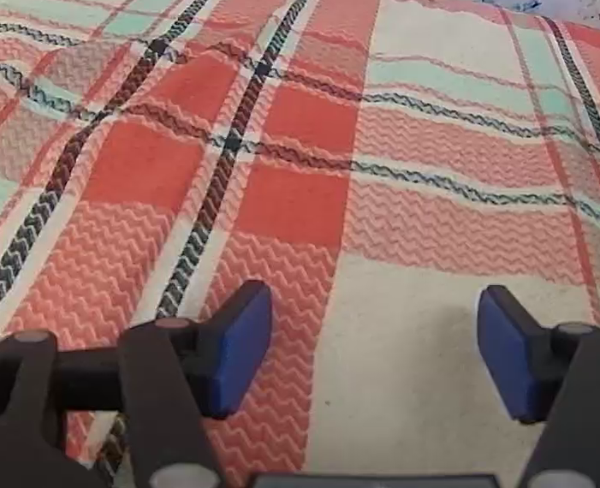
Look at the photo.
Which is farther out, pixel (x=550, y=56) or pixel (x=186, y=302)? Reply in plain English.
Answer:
My answer is pixel (x=550, y=56).
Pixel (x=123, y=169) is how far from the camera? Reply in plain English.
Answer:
Looks like 0.186 m.
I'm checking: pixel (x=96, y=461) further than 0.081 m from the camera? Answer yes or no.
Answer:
Yes.
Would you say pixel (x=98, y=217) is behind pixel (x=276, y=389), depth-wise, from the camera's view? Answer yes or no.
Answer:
Yes.
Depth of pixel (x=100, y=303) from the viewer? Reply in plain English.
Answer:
Maybe 0.151 m.
